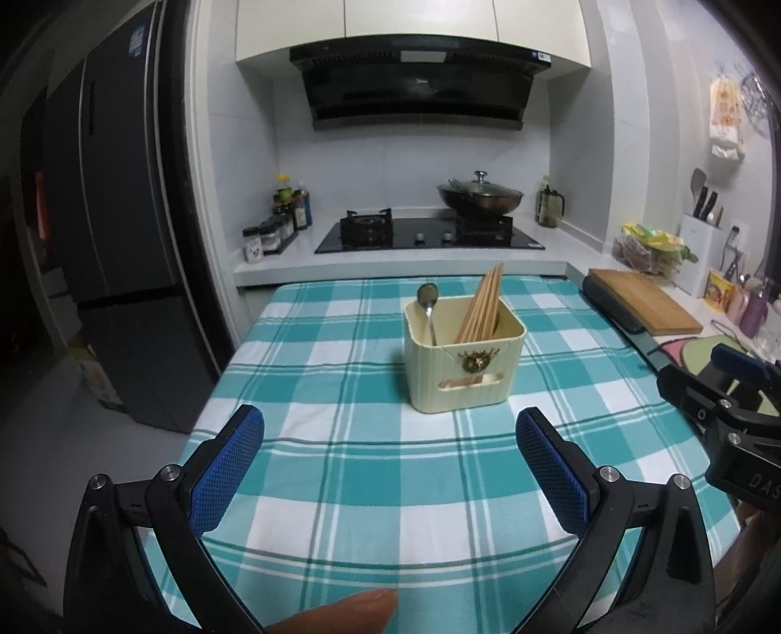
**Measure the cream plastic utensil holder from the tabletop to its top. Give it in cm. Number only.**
12.1

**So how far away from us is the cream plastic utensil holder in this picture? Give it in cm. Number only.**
39.1

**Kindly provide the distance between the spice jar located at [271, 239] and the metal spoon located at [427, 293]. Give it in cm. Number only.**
67.7

